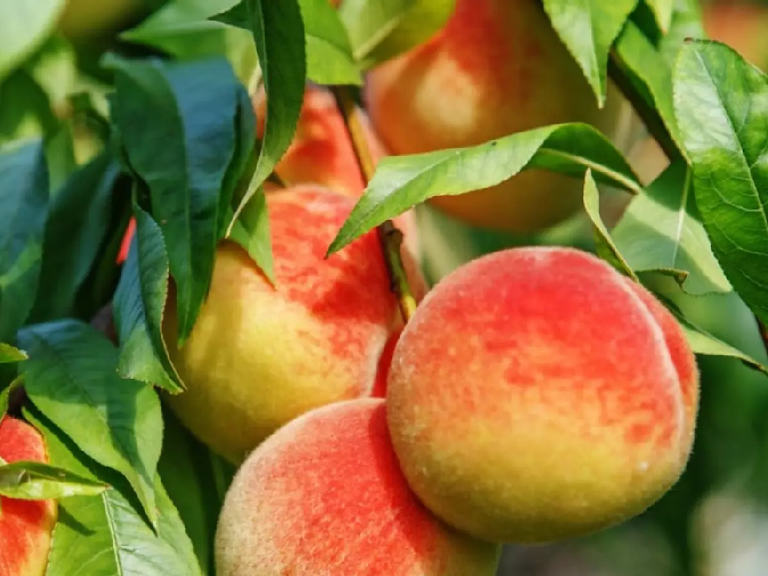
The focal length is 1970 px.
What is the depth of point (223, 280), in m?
0.505
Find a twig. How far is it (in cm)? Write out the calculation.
Pixel: (387, 227)
Opposite edges: (343, 86), (412, 317)
Apparent span = √((412 − 343)² + (317 − 86)²) = 241 px
Physical span ≈ 6.3 cm
Distance from the camera = focal length × physical span / apparent span = 1970 × 6.3 / 241 = 51.5 cm
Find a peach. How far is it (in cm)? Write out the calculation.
Pixel: (542, 397)
Opposite edges: (389, 408), (696, 385)
Apparent span = √((696 − 389)² + (408 − 385)²) = 308 px
Physical span ≈ 7.0 cm
Distance from the camera = focal length × physical span / apparent span = 1970 × 7.0 / 308 = 44.8 cm
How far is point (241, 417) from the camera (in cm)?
50.8
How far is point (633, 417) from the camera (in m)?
0.447
